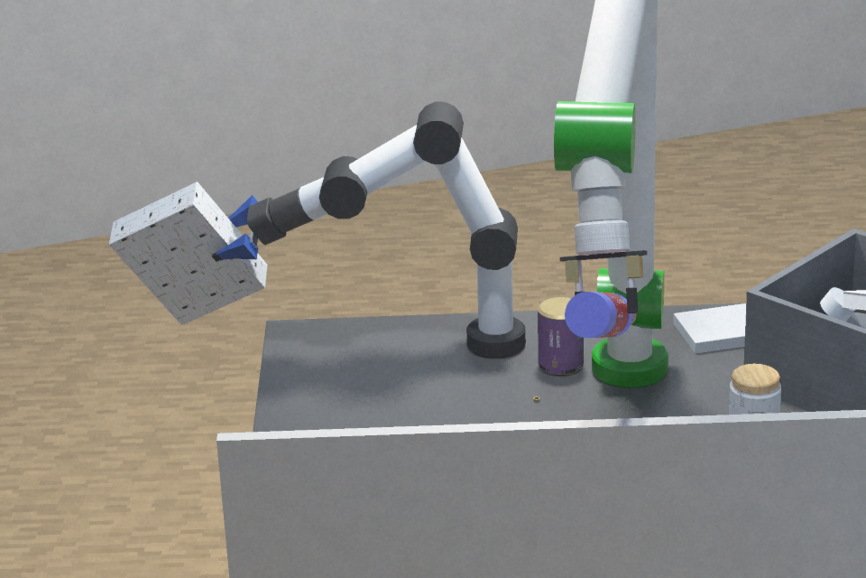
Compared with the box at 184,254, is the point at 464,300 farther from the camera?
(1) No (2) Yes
(2) Yes
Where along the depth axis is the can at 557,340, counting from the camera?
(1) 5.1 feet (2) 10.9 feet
(2) 10.9 feet
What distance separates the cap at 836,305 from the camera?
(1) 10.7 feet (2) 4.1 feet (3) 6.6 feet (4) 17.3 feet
(1) 10.7 feet
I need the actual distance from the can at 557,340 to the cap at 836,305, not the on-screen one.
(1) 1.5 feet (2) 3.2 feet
(1) 1.5 feet
